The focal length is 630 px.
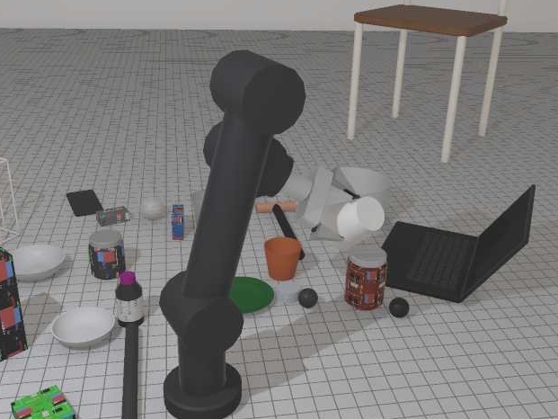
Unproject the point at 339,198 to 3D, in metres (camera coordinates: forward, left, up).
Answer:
(1.635, -0.157, 0.029)

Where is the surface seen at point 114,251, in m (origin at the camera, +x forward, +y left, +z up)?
(1.406, 0.363, -0.092)

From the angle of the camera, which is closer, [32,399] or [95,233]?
[32,399]

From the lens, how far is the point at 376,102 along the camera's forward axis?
2.867 metres

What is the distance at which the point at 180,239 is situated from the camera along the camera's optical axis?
5.291ft

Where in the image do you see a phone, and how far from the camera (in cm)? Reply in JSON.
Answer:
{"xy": [84, 202], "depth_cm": 178.3}

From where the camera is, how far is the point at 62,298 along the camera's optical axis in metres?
1.362

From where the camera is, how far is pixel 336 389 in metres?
1.118

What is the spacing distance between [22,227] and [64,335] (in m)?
0.532

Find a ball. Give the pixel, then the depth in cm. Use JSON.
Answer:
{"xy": [399, 307], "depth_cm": 129.8}

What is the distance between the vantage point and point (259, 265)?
1506 millimetres

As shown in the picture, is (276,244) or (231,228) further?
(276,244)

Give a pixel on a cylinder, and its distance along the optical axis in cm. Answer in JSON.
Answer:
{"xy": [287, 291], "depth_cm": 135.9}

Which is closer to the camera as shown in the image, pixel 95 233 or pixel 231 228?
pixel 231 228

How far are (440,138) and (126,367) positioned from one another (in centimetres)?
166.7

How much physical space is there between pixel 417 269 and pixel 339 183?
480mm

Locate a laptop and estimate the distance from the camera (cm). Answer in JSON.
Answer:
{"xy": [455, 254], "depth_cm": 155.6}

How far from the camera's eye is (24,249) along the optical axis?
58.44 inches

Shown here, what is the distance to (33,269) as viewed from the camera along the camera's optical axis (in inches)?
57.44

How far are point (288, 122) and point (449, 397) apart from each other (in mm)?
576

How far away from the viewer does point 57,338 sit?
1186 millimetres
